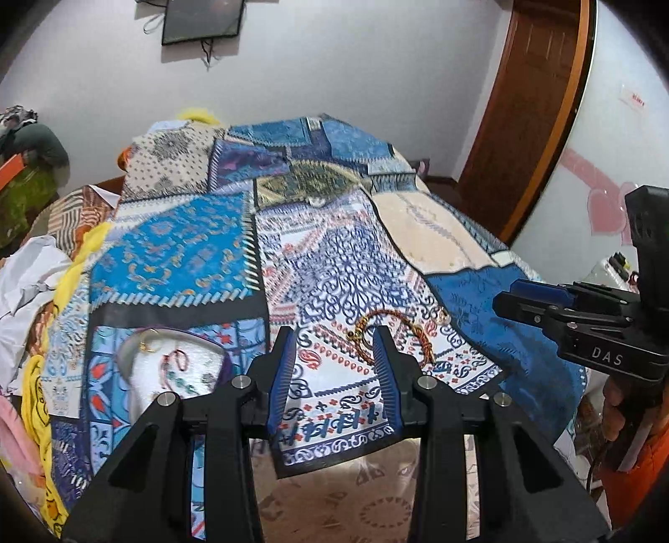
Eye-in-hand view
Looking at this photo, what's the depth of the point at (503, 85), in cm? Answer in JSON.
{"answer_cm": 129.0}
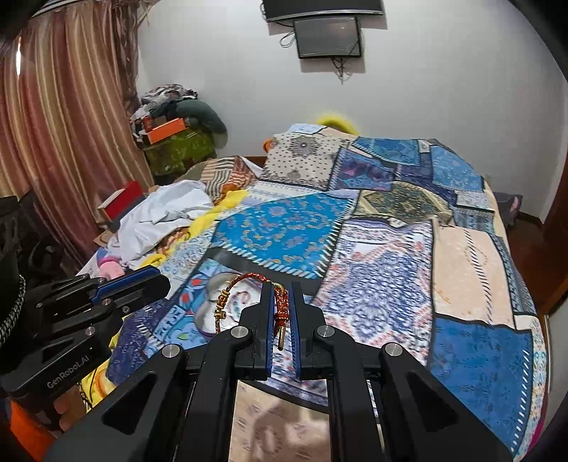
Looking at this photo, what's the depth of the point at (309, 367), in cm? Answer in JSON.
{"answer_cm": 6.6}
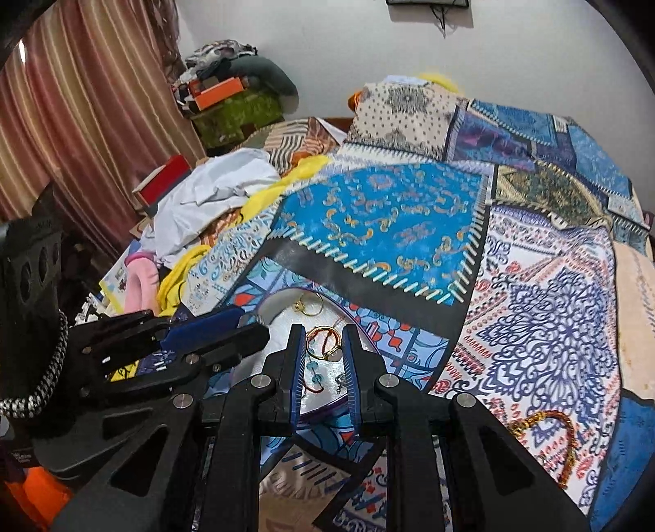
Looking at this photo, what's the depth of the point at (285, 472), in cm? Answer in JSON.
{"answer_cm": 12.5}
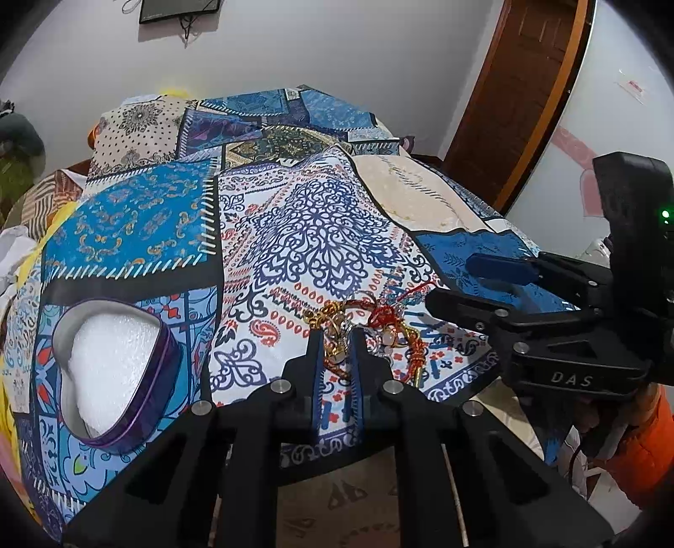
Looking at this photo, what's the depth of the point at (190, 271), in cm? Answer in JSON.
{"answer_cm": 19.5}
